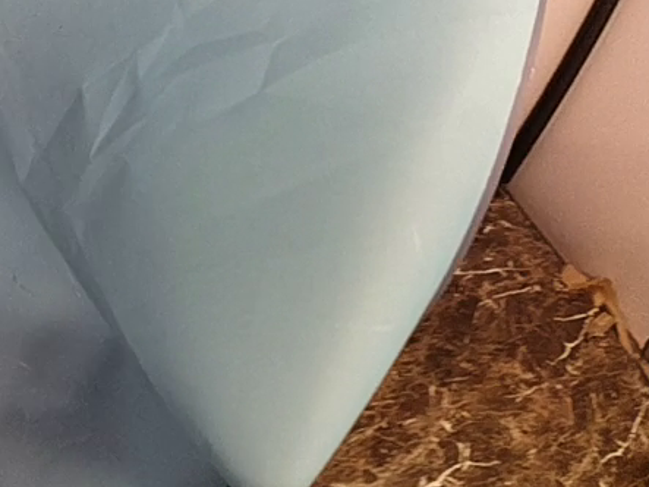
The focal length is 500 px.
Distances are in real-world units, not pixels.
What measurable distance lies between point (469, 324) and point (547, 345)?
0.433 feet

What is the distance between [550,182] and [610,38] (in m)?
0.284

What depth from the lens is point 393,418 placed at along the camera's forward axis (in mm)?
510

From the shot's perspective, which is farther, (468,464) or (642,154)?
(642,154)

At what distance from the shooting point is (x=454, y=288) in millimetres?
666

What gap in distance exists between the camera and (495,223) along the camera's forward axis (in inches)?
31.32

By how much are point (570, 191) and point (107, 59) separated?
0.881 metres

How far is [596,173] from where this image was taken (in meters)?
0.784

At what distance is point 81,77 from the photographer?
115 millimetres

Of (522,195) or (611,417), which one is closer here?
(611,417)

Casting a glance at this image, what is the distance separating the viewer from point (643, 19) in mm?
641

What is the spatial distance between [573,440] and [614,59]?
0.586 m

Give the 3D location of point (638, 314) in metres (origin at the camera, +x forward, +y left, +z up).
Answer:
(0.754, -0.545, -0.127)

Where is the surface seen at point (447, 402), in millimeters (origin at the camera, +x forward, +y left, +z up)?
(545, -143, -180)

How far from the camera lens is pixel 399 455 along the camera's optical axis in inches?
19.04

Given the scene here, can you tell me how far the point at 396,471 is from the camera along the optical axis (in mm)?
471

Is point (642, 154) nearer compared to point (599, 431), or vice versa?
point (599, 431)

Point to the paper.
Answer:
(211,197)
